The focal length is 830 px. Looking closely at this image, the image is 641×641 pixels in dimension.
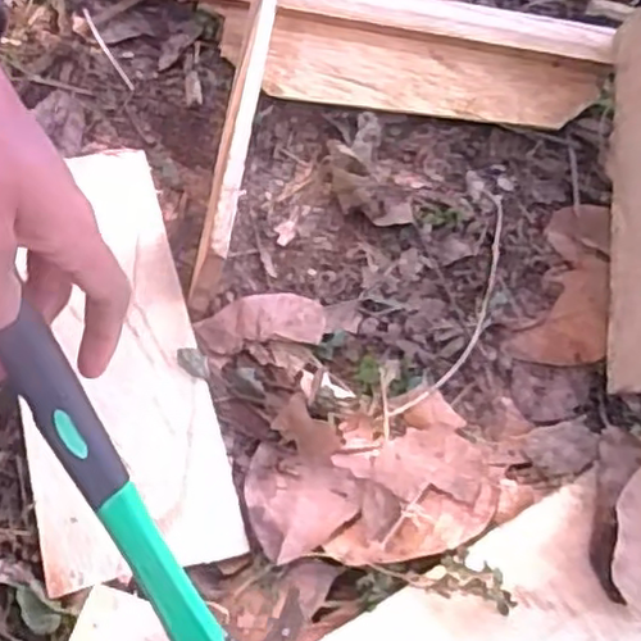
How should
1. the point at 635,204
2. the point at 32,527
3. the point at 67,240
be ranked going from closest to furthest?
the point at 67,240 < the point at 32,527 < the point at 635,204

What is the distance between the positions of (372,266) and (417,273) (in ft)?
0.107

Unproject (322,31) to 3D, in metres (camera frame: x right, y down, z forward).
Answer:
(0.001, -0.245, 0.692)

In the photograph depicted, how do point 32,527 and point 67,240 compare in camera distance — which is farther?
point 32,527

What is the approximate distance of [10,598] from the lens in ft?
1.558

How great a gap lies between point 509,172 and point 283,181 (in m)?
0.178

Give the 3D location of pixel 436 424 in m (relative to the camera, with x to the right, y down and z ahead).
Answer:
(0.072, 0.066, 0.565)

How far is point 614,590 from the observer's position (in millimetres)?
523

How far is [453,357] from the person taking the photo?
0.593 metres

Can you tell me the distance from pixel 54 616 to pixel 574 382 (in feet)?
1.222

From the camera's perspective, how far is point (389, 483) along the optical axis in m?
0.525

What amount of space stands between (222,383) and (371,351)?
10.7cm

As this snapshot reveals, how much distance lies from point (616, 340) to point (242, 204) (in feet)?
0.931

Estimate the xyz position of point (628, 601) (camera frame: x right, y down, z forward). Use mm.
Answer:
(167, 154, 514)

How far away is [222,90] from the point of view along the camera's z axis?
664mm

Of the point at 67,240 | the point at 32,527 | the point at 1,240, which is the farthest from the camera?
the point at 32,527

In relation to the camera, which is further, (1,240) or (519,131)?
(519,131)

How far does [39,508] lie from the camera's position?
0.487m

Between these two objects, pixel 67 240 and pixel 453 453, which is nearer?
pixel 67 240

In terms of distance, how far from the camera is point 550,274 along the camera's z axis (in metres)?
0.639

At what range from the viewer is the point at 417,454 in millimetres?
544

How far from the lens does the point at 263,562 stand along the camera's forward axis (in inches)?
19.79

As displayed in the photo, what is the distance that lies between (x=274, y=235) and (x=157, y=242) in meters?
0.092
